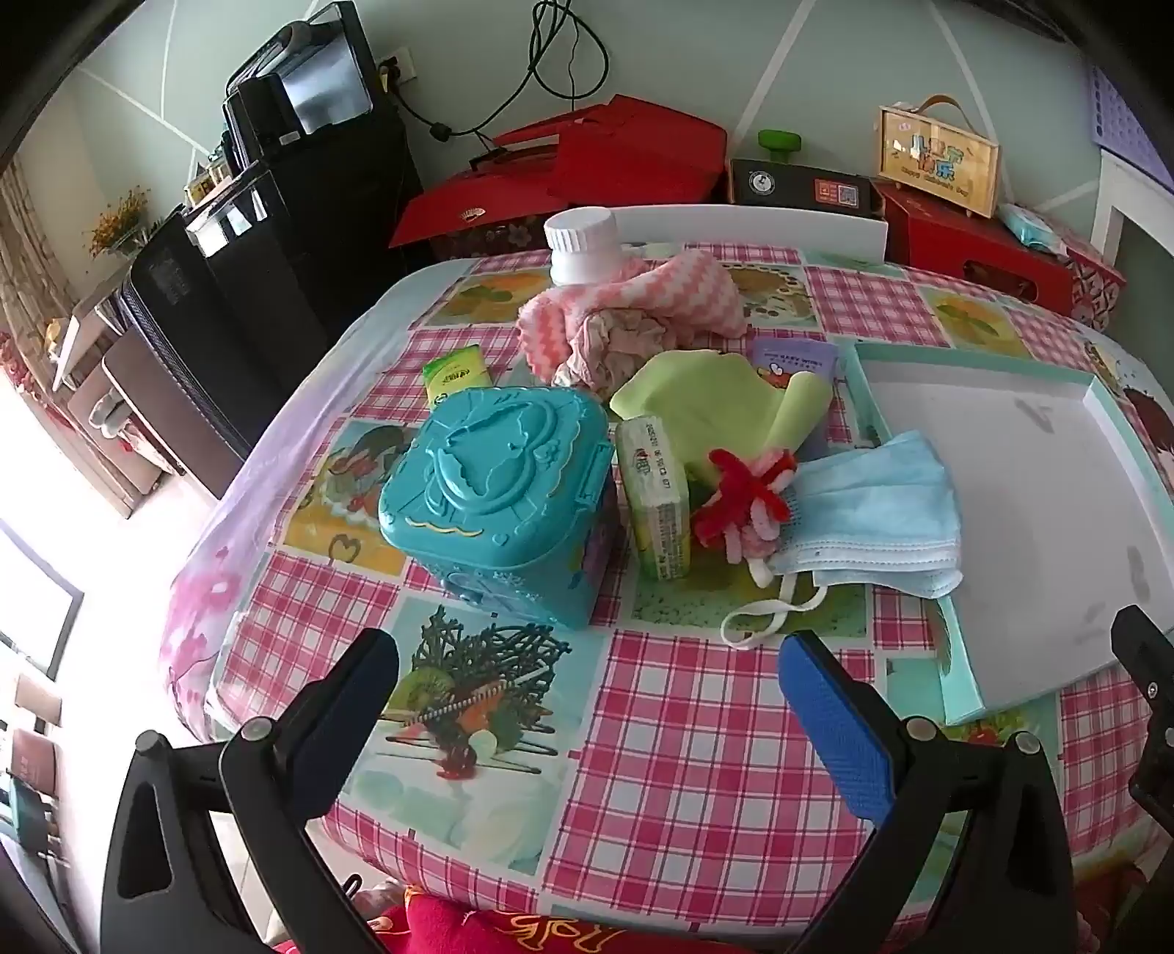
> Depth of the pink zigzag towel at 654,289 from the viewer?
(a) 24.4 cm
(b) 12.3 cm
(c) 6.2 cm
a
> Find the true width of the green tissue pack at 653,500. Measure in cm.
2.2 cm
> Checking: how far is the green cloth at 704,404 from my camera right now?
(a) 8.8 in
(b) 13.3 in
a
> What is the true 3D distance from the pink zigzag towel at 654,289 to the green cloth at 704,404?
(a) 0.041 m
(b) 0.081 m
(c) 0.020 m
b
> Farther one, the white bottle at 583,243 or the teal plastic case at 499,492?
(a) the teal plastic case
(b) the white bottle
b
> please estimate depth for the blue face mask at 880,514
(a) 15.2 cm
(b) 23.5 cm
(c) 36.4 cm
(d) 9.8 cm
a
